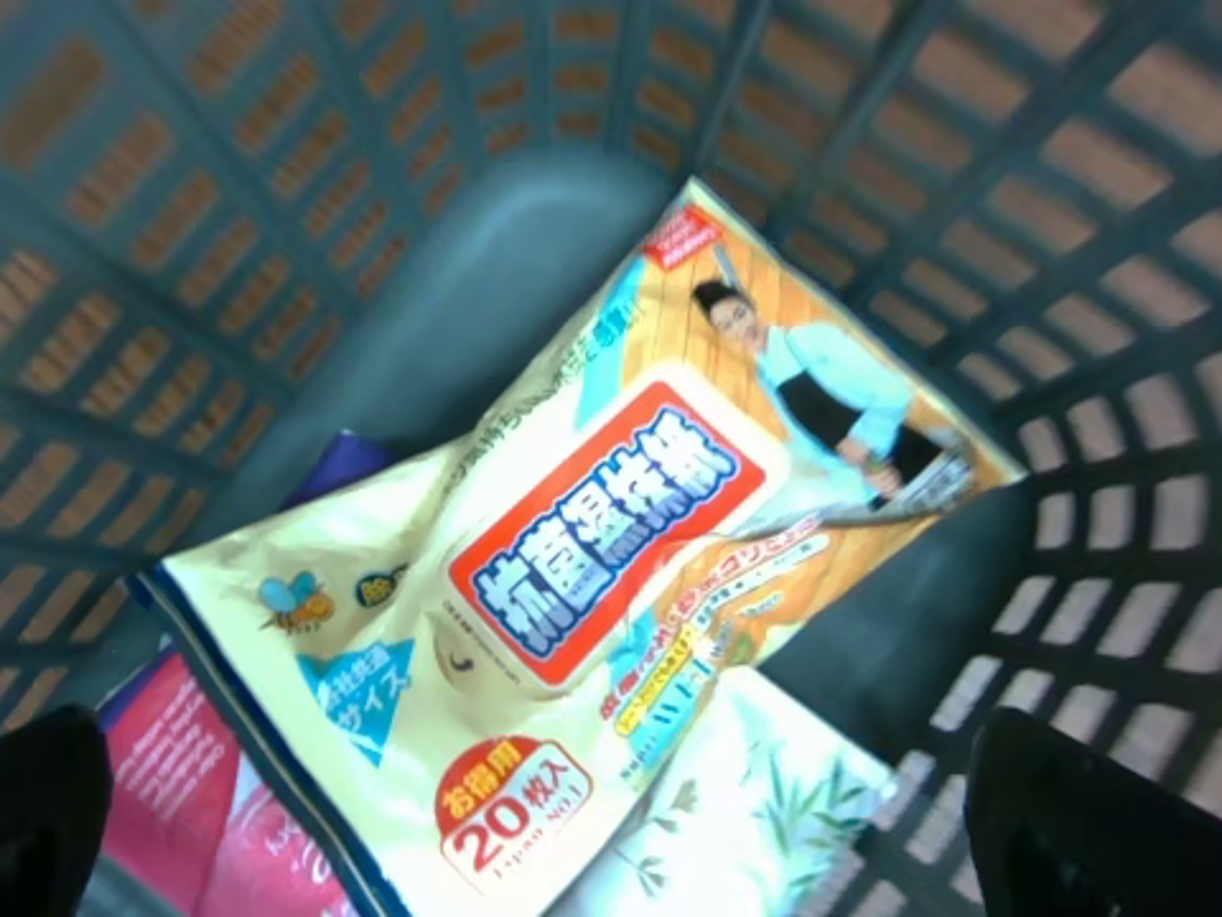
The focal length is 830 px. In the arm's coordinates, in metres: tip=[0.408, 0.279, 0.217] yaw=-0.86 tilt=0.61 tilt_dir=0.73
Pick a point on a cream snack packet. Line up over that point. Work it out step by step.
Cream snack packet: pixel (467, 632)
Going straight down, the gripper lands at: (528, 663)
Error right in the picture ≈ -0.015 m
Error up in the picture ≈ 0.008 m
Picture right, in the arm's axes = (cos(yaw), sin(yaw)) = (cos(-0.86), sin(-0.86)) = (0.652, -0.758)
Picture up, in the arm's axes = (-sin(yaw), cos(yaw)) = (0.758, 0.652)
Move = error right × picture right + error up × picture up = -0.015 × (0.652, -0.758) + 0.008 × (0.758, 0.652) = (-0.004, 0.017) m
Target = tip + move = (0.408, 0.279) + (-0.004, 0.017) = (0.404, 0.296) m
Length of the move = √((-0.004)² + 0.017²) = 0.017 m
Lined up before moving (within 0.02 m)? 0.017 < 0.02, so yes
